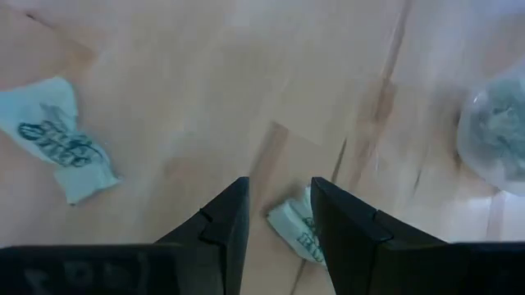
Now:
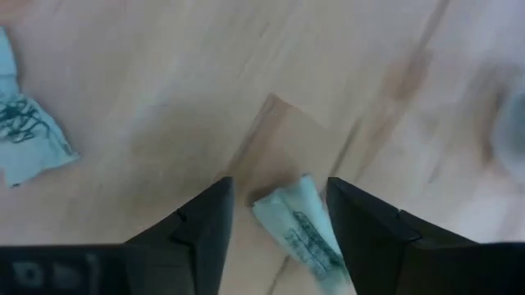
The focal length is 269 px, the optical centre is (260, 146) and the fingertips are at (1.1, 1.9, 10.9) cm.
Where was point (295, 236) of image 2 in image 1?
[308, 239]
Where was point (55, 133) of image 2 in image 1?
[105, 160]
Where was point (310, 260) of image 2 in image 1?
[324, 260]
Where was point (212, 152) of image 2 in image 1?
[229, 172]
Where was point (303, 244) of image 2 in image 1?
[316, 246]
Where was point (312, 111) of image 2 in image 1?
[308, 134]
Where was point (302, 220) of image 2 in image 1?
[311, 225]
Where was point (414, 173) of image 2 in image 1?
[399, 182]
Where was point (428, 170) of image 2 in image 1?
[410, 179]
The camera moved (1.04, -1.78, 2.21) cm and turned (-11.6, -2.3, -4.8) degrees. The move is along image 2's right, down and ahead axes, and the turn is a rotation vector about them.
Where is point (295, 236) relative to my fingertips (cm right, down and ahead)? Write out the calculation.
Same point in image 1: (308, 239)
Lens distortion: small
Corrected for the turn = (308, 239) rotated by (11.6, 2.3, 4.8) degrees = (311, 186)
Disparity in y = 186 - 236 = -50 px
Pixels from centre = 186 - 146 = 40 px
Depth = (focal length * move down - pixels from centre * move ahead) / disparity = (269 * (-1.78) - 40 * 2.21) / (-50) = (-478.82 - 88.4) / (-50) = -567.22 / (-50) = 11.3 cm
Right of the camera = (x - centre x) * depth / focal length = (295 - 260) * 11.3 / 269 = 1.5 cm
Down from the camera = (y - centre y) * depth / focal length = (236 - 146) * 11.3 / 269 = 3.8 cm
From the fingertips = (right, down, depth) - fingertips = (1.5, 3.8, 11.3) - (1.1, 1.9, 10.9) = (0.4, 1.9, 0.4) cm
Is that point where the fingertips would close? no
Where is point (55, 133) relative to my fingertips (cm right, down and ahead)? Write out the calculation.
Same point in image 1: (105, 160)
Lens distortion: small
Corrected for the turn = (105, 160) rotated by (11.6, 2.3, 4.8) degrees = (119, 93)
Disparity in x = 119 - 55 = 64 px
Pixels from centre = 119 - 260 = -141 px
Depth = (focal length * move right - pixels from centre * move ahead) / disparity = (269 * 1.04 - (-141) * 2.21) / 64 = (279.76 - (-311.61)) / 64 = 591.37 / 64 = 9.2 cm
Right of the camera ~ -7.2 cm
Down from the camera ~ -0.4 cm
From the fingertips = (right, down, depth) - fingertips = (-7.2, -0.4, 9.2) - (1.1, 1.9, 10.9) = (-8.3, -2.3, -1.7) cm
Is that point where the fingertips would close? no
